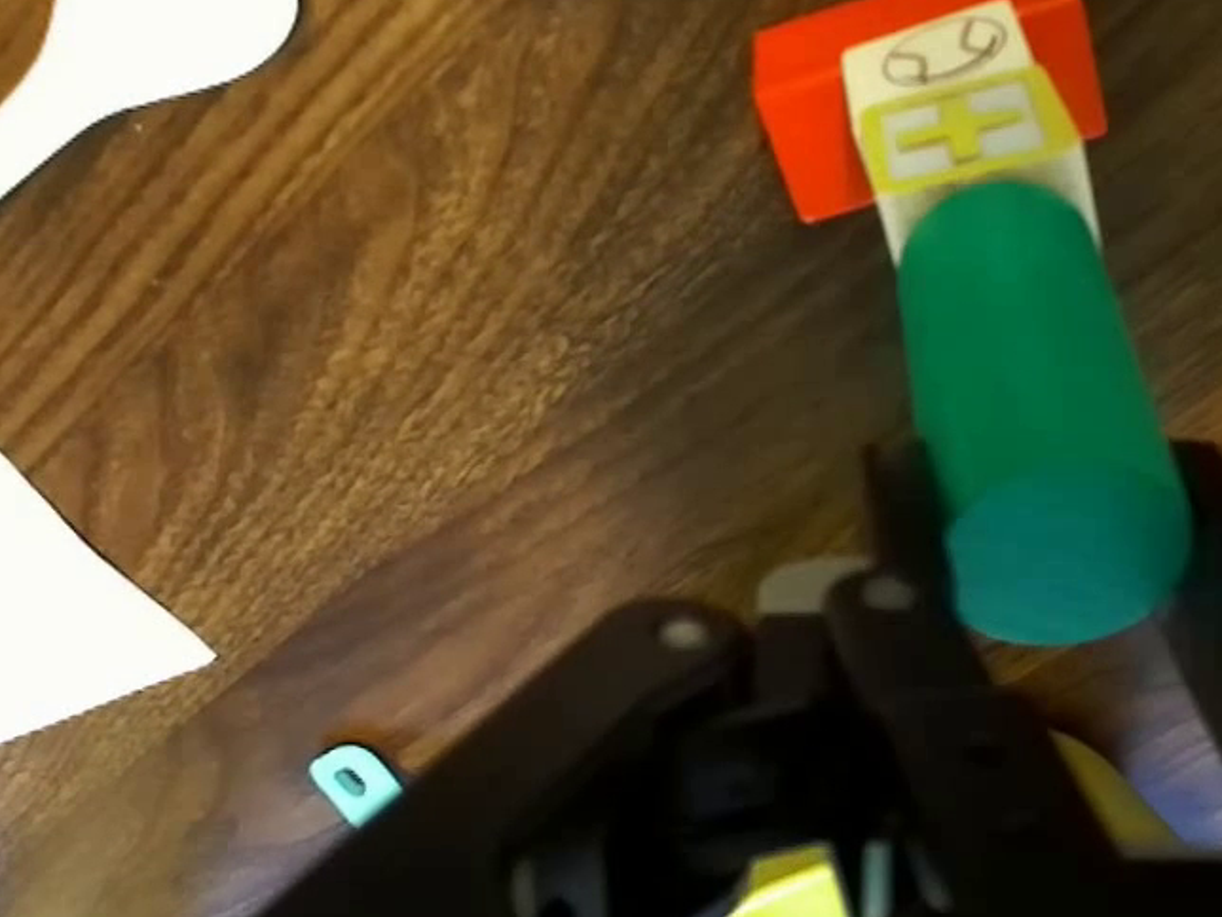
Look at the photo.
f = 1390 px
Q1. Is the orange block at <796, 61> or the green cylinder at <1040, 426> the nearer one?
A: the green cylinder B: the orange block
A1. A

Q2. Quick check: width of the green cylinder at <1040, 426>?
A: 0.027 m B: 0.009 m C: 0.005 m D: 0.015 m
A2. A

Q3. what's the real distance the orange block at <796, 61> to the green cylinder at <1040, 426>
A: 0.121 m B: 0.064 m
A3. A

